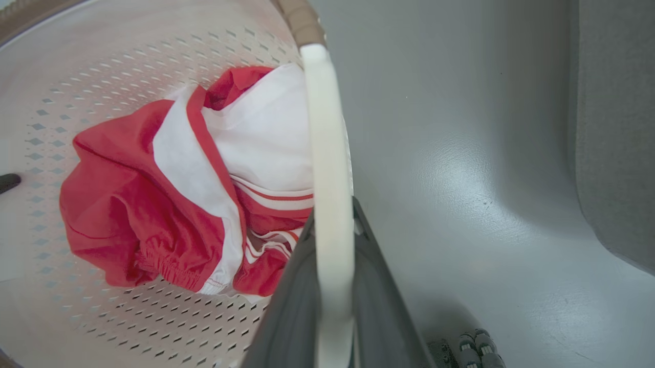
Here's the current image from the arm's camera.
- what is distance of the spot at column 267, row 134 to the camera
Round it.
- Maybe 17 centimetres.
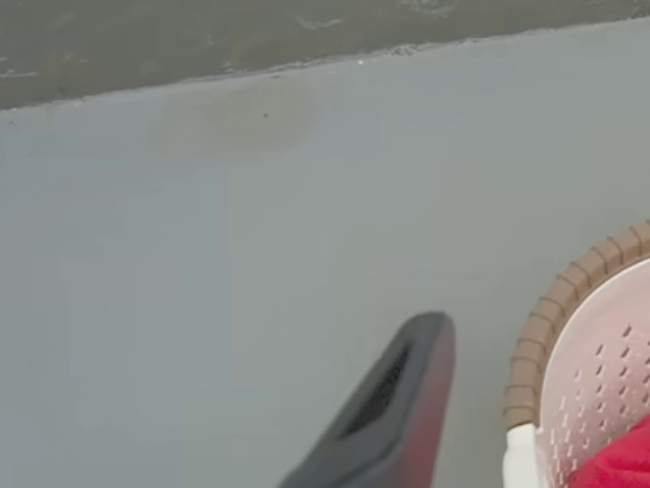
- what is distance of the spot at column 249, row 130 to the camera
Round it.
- Maybe 48 centimetres.
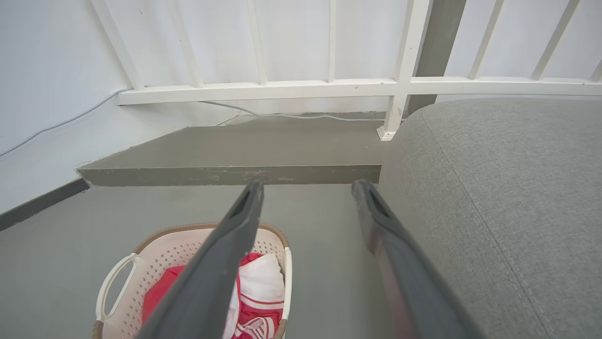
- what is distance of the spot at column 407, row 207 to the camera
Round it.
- Maybe 32 centimetres.
